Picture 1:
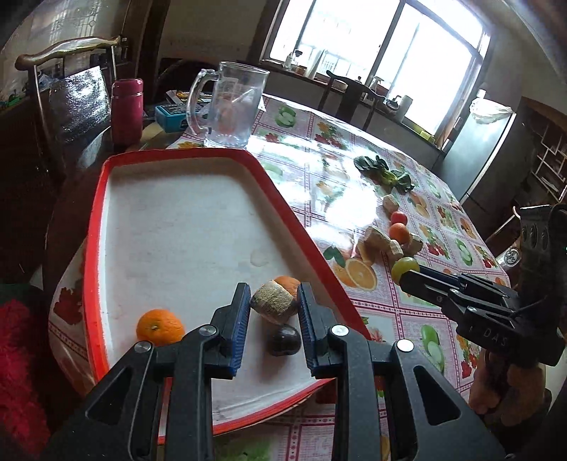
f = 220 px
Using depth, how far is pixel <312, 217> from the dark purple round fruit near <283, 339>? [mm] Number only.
186
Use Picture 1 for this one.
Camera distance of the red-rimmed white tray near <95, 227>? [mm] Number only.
153
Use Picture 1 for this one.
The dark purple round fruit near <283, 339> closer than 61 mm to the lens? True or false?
False.
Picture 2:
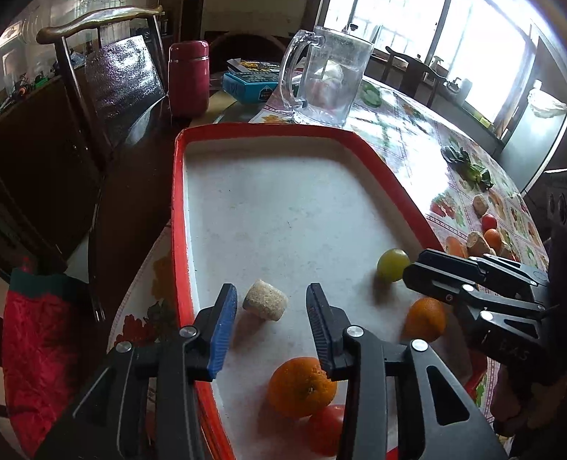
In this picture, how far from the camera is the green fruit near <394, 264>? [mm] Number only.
152
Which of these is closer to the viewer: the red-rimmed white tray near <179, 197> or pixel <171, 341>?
pixel <171, 341>
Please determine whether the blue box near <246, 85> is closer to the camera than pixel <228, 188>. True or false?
False.
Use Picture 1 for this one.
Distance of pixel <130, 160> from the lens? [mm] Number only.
230
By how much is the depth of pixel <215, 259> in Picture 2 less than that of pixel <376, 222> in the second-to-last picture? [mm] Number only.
194
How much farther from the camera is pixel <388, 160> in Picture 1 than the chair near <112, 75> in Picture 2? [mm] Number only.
242
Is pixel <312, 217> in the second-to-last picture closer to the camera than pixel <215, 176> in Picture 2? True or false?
False.
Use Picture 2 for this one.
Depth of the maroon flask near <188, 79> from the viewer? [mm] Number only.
264
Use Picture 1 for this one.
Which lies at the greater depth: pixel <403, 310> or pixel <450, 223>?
pixel <450, 223>
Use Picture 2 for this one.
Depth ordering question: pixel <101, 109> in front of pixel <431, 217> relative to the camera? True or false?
False.
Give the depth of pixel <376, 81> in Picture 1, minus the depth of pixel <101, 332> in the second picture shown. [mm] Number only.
1154
